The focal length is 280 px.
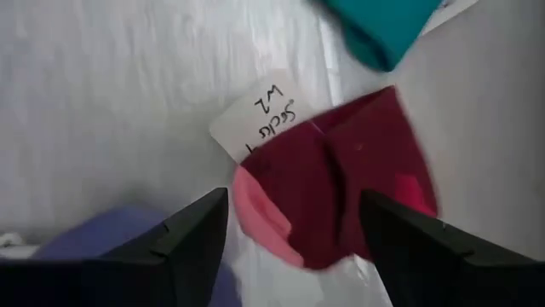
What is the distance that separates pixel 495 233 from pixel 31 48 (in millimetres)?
284

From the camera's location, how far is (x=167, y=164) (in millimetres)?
151

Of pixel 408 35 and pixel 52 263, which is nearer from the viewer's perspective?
pixel 52 263

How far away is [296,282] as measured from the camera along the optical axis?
16.7cm

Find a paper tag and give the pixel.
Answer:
[259,119]

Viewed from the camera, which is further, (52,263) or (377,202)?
(377,202)

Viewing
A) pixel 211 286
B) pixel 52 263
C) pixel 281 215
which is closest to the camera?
pixel 52 263

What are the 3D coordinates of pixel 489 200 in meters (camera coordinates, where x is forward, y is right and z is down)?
(0.170, 0.136, 0.029)

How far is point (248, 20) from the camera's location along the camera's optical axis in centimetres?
14.3

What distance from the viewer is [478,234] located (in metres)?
0.172

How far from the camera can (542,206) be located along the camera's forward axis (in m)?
0.174

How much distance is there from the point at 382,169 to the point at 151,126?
0.127 meters

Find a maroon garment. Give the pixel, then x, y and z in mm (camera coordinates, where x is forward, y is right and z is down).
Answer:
(349,178), at (143, 41, 13)

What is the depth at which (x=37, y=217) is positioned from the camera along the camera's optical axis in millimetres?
149

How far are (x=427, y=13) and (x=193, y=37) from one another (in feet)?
0.410

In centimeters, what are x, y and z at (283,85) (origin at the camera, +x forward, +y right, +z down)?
(14.6, 0.7, -3.6)

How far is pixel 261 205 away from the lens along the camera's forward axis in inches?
5.22

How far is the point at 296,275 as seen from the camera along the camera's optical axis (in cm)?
16.6
